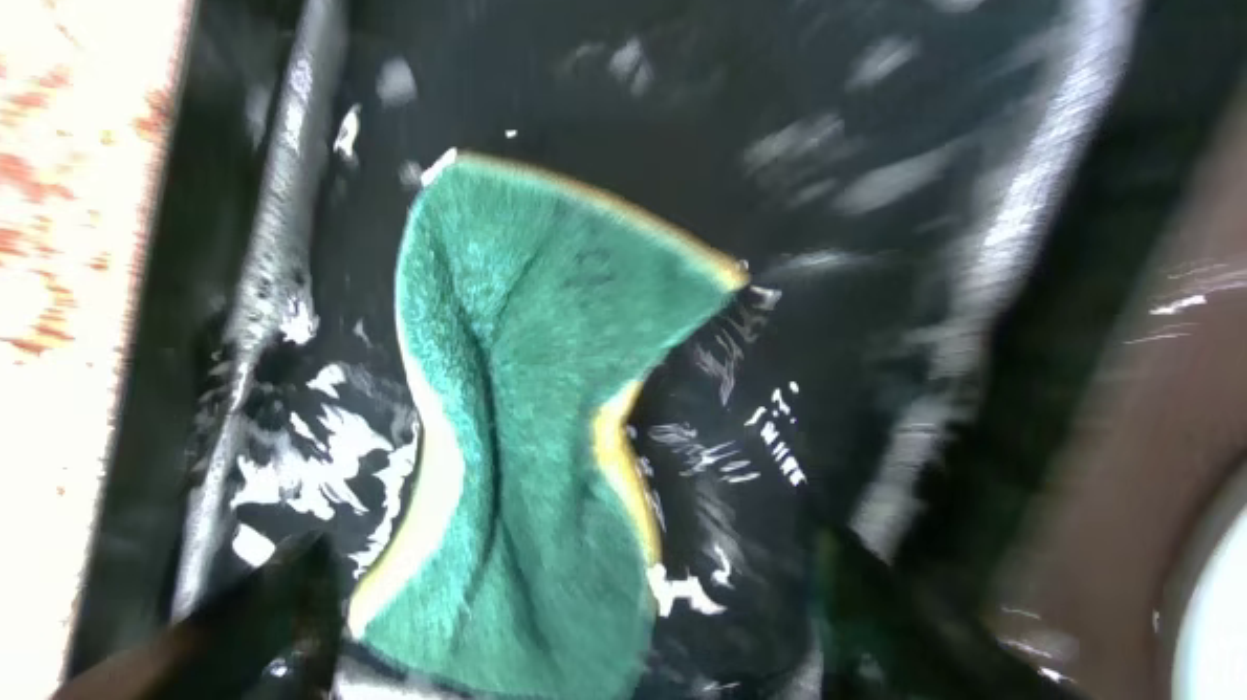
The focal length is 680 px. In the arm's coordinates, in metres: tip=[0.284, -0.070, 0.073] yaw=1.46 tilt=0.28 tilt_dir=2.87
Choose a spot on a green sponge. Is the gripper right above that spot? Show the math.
Green sponge: pixel (556, 288)
Where the gripper would land: (563, 436)
Gap right in the image ≈ -0.002 m
Gap up in the image ≈ 0.032 m
Image right, in the arm's axes = (cos(yaw), sin(yaw)) = (cos(1.46), sin(1.46)) = (0.111, 0.994)
Image up, in the arm's axes = (-sin(yaw), cos(yaw)) = (-0.994, 0.111)
Move = gap right * image right + gap up * image up = -0.002 * (0.111, 0.994) + 0.032 * (-0.994, 0.111) = (-0.032, 0.002) m
New position = tip + move = (0.284, -0.070) + (-0.032, 0.002) = (0.252, -0.068) m
Length of the move = sqrt((-0.032)^2 + 0.002^2) = 0.032 m
Lined up (within 0.02 m)? 0.032 >= 0.02, so no
